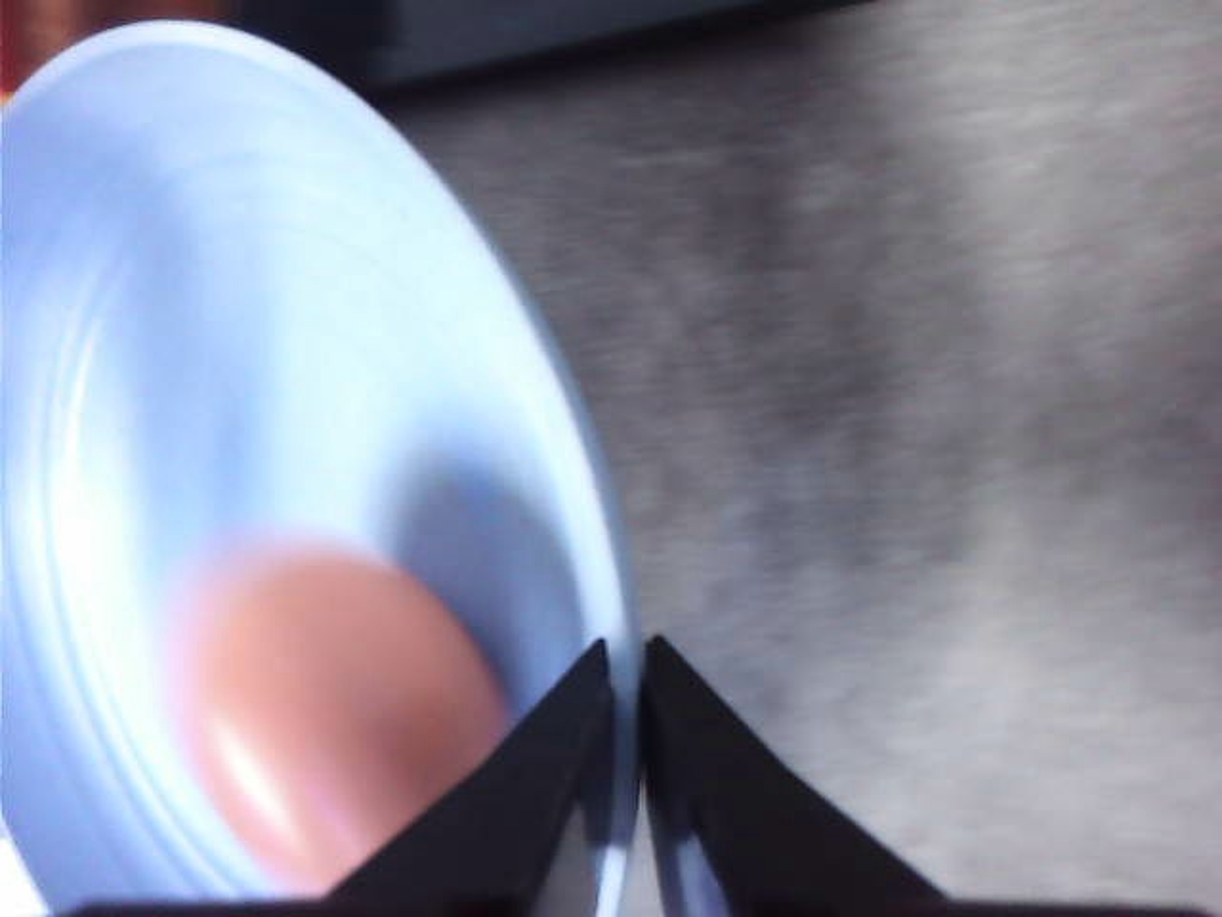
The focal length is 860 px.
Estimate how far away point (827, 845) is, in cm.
7.2
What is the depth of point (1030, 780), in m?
0.15
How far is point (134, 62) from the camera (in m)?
0.14
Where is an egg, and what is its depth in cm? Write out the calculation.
Position in the image: (340, 698)
Opposite edges: (201, 780), (431, 593)
Apparent size = √((431 − 201)² + (780 − 593)²) = 296 px
Actual size ≈ 5.1 cm
Distance from the camera = focal length × actual size / apparent size = 860 × 5.1 / 296 = 14.8 cm
